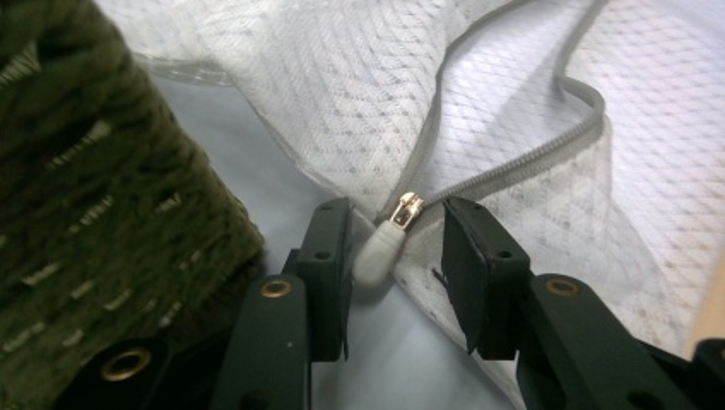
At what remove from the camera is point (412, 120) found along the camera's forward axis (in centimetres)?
12.0

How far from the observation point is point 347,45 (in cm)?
13.1

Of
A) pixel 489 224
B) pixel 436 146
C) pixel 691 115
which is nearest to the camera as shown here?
pixel 489 224

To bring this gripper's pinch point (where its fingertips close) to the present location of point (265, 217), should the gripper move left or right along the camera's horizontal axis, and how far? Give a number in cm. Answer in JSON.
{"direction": "left", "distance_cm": 3.8}

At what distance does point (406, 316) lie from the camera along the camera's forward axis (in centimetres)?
9.8

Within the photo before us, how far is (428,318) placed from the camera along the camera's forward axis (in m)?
0.097

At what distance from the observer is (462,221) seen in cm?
8.5

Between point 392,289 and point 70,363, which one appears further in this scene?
point 392,289

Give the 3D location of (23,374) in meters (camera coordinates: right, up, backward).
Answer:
(-0.058, -0.029, -0.063)

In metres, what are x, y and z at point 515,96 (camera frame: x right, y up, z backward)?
(0.061, 0.043, -0.147)

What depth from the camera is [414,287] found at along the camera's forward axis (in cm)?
9.9

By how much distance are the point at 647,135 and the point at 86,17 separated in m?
0.181

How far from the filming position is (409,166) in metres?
0.112

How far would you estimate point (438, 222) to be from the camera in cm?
10.3

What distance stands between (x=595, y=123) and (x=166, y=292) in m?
0.141

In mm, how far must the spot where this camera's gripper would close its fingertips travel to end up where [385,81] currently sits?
51

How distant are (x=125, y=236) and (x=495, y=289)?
0.217ft

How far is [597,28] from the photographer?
0.560 feet

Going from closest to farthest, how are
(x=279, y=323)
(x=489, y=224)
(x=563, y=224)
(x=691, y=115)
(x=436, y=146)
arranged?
(x=279, y=323)
(x=489, y=224)
(x=563, y=224)
(x=436, y=146)
(x=691, y=115)

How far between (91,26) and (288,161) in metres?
0.082

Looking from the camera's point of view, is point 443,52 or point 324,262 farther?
point 443,52

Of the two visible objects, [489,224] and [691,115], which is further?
[691,115]

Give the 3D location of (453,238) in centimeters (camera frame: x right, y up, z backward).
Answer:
(2.2, -0.8, -8.8)

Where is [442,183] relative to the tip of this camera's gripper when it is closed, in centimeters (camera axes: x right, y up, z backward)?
(1.6, 1.4, -0.6)

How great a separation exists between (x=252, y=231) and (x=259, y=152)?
0.110 ft

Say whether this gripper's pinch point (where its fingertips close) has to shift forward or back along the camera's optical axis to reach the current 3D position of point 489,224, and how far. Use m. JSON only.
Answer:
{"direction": "back", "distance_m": 0.030}

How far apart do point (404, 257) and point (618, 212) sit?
0.070m
